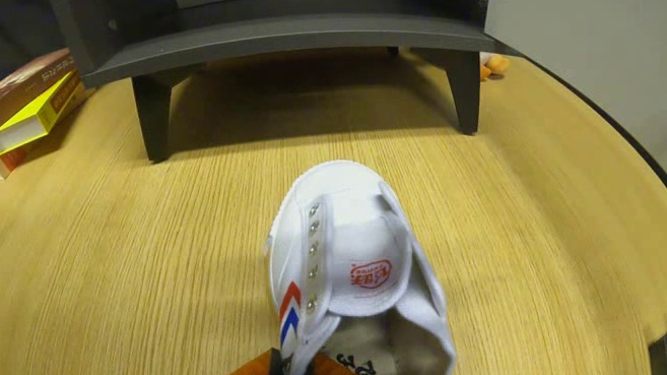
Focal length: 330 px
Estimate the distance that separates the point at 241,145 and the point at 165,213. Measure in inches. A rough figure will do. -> 4 inches.
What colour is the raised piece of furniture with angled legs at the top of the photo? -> Dark grey or black
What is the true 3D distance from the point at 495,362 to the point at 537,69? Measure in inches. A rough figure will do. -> 27 inches.
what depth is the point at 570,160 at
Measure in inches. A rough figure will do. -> 13 inches.
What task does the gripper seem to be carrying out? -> Handling a shoe
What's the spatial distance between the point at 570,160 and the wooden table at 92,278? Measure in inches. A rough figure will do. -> 20 inches.
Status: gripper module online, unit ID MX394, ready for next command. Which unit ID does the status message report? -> The reported unit ID is MX394.
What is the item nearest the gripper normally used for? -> It is worn on the foot to protect it while walking.
